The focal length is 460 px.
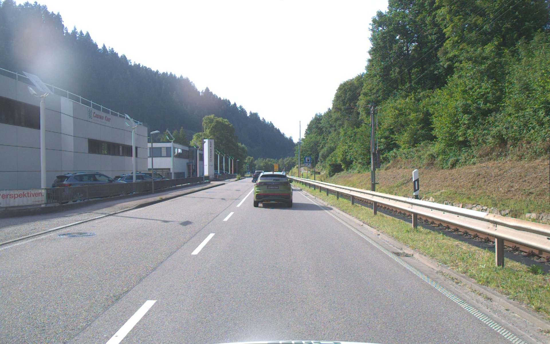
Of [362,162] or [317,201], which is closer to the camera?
[317,201]

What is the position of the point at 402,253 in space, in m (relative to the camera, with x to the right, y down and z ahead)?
(2.35, 1.54, 8.85)

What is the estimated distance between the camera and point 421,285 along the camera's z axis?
637cm

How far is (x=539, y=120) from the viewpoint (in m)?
25.1

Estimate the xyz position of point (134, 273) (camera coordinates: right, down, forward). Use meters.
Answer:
(-2.14, 1.47, 6.82)

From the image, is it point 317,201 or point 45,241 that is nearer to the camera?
point 45,241

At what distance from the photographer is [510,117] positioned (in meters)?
28.9

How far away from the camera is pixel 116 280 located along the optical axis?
640cm

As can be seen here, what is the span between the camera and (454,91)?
37.7m

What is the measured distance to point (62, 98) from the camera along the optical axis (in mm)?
34617

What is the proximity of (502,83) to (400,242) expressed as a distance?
25650 millimetres

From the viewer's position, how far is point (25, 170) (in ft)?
95.5

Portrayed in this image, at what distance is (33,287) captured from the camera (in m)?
5.97

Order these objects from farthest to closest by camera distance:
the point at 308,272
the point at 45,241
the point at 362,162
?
1. the point at 362,162
2. the point at 45,241
3. the point at 308,272

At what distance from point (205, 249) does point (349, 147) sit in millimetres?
69912

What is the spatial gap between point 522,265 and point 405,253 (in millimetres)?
2300

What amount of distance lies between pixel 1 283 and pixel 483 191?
75.1ft

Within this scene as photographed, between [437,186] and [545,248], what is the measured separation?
26.7 meters

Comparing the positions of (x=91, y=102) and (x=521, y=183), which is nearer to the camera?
(x=521, y=183)

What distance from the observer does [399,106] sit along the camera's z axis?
167 ft

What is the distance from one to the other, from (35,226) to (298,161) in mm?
40079

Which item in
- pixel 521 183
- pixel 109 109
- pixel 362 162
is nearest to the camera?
pixel 521 183

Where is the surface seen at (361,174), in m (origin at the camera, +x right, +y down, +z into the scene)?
(11.52, 0.73, 64.64)
